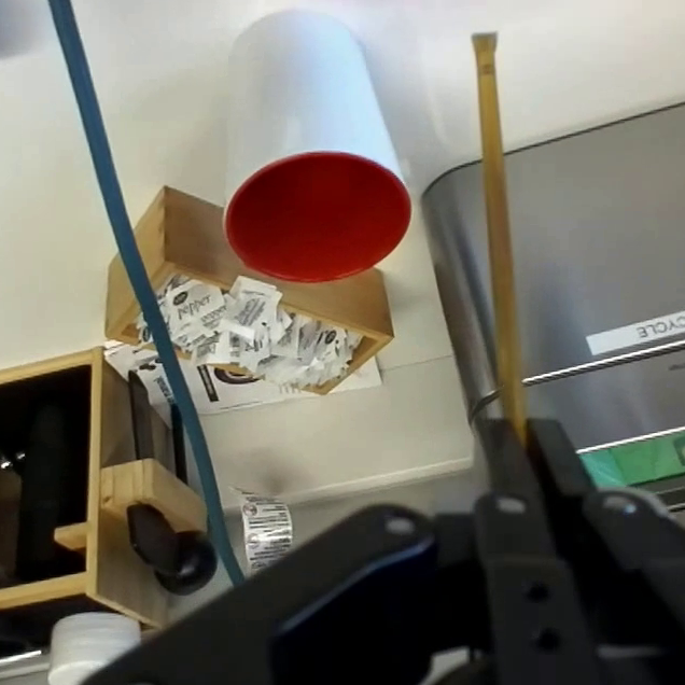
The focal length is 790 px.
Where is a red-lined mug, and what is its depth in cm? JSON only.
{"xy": [303, 112], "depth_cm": 35.7}
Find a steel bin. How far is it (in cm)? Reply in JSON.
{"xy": [625, 226], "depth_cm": 46.0}
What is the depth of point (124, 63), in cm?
41.6
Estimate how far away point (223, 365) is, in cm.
55.6
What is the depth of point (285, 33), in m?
0.395
